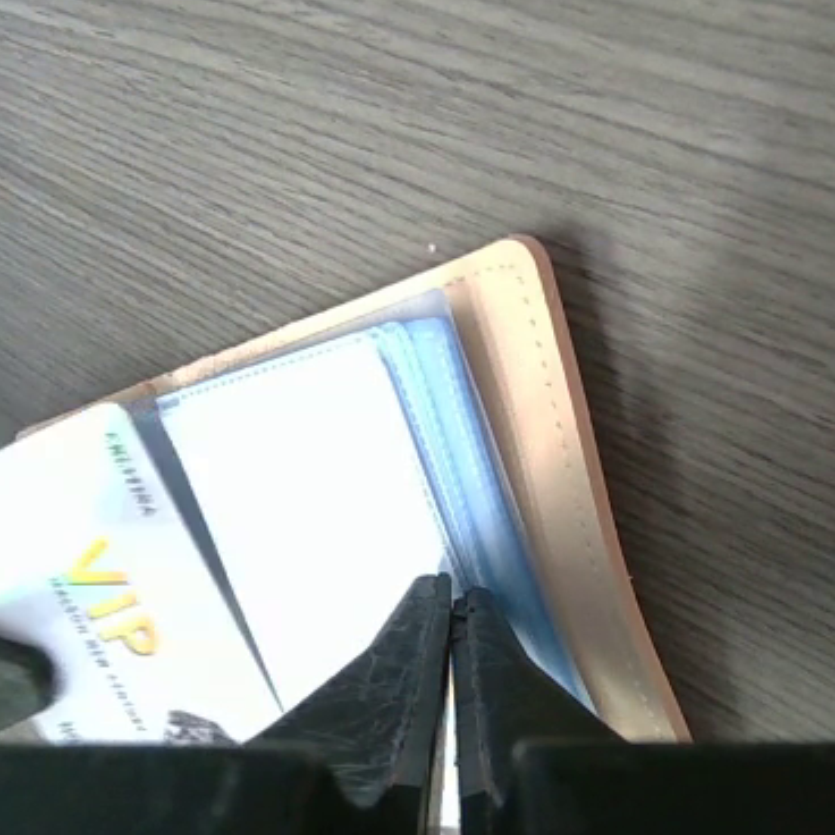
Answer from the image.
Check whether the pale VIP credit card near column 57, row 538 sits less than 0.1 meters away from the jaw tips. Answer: yes
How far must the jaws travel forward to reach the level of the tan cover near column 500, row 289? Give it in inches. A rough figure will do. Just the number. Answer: 1
